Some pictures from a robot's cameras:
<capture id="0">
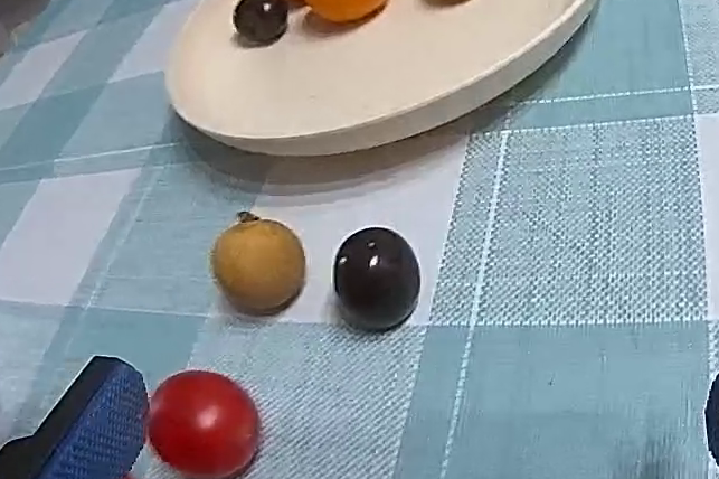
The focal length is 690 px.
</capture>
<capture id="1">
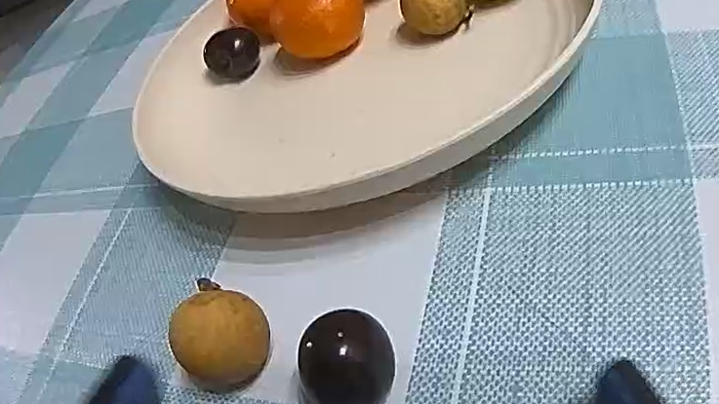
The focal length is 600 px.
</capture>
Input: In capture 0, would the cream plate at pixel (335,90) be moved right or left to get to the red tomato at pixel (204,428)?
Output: Left
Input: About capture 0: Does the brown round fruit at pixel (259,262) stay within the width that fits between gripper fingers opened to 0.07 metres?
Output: Yes
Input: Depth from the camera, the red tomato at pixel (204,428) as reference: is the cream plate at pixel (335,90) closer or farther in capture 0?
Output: Farther
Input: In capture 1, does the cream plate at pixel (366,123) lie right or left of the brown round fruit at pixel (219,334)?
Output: Right
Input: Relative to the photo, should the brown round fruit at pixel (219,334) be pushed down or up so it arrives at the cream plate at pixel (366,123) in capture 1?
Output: Up
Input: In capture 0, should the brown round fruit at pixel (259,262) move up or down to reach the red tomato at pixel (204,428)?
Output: Down
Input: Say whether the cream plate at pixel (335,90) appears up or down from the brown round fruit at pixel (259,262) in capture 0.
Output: Up
